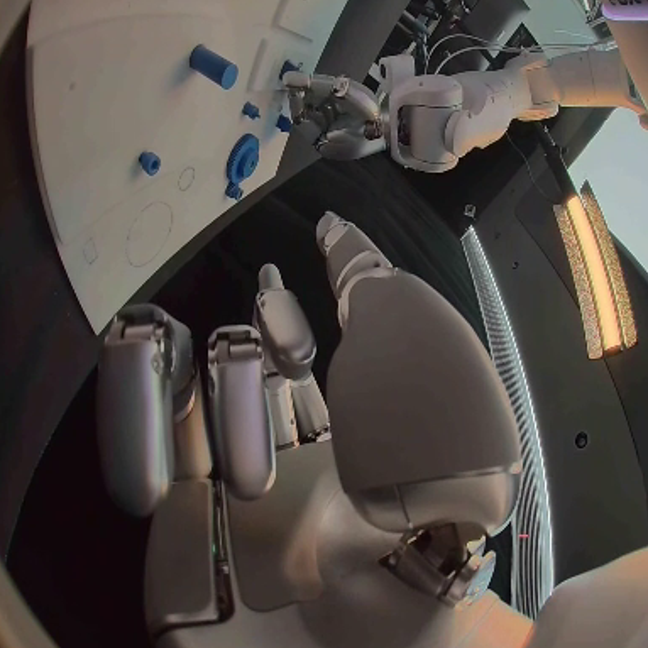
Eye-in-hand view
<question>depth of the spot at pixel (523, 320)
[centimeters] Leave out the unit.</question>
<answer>126.7</answer>
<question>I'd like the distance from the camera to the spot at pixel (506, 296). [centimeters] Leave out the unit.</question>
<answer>150.1</answer>
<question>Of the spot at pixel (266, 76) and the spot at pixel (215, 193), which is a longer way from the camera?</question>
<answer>spot at pixel (215, 193)</answer>
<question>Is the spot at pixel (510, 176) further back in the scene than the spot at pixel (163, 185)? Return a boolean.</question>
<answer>True</answer>
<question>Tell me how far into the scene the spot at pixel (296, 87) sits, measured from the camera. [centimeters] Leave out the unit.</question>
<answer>21.5</answer>
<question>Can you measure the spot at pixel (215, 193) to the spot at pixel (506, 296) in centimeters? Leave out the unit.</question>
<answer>205.7</answer>
